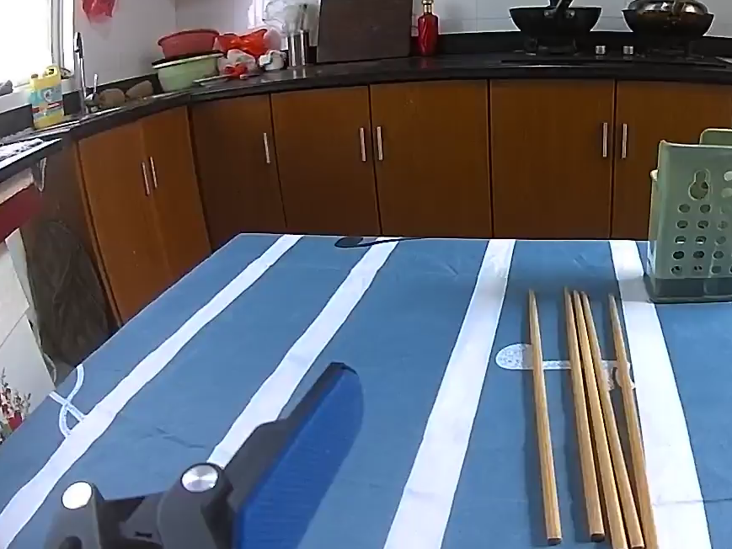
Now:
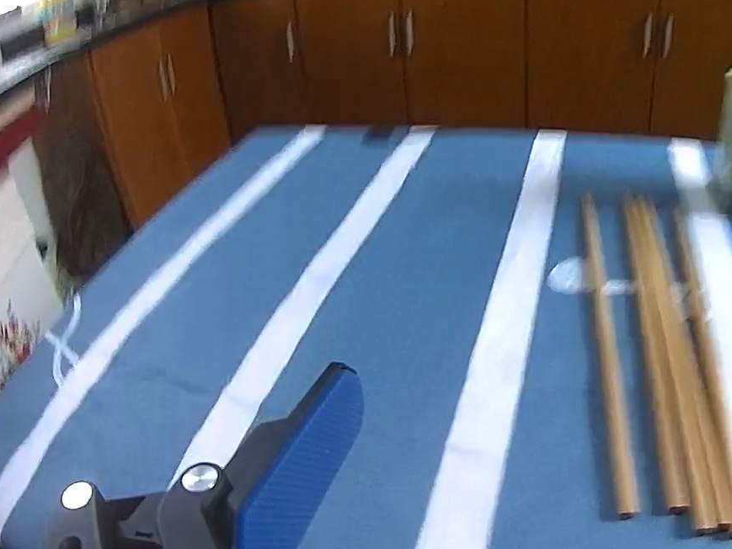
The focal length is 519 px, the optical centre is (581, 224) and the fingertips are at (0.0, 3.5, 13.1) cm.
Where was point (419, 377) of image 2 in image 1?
[383, 437]
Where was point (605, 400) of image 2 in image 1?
[540, 455]
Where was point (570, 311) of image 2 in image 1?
[512, 386]
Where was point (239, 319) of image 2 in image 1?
[228, 391]
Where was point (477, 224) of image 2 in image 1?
[435, 317]
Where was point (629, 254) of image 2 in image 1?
[565, 338]
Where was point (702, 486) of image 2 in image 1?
[622, 520]
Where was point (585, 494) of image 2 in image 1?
[519, 527]
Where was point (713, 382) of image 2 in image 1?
[633, 438]
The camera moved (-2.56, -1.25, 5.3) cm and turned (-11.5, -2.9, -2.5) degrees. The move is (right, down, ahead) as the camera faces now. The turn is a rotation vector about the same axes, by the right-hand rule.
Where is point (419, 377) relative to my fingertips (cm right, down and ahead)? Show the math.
Same point in image 1: (383, 437)
Lens distortion: too large to triangulate
Depth by eye ≈ 24.7 cm
Right of the camera ≈ -8.3 cm
Down from the camera ≈ 7.8 cm
Offset = (right, down, depth) - fingertips = (-8.3, 7.8, 24.7) - (0.0, 3.5, 13.1) = (-8.3, 4.3, 11.6) cm
Between the fingers? no
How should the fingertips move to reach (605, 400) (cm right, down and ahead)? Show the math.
Same point in image 1: (540, 455)
Lens distortion: too large to triangulate
Depth by eye ≈ 24.2 cm
Right of the camera ≈ 1.2 cm
Down from the camera ≈ 8.6 cm
Offset = (right, down, depth) - fingertips = (1.2, 8.6, 24.2) - (0.0, 3.5, 13.1) = (1.2, 5.1, 11.1) cm
Between the fingers? no
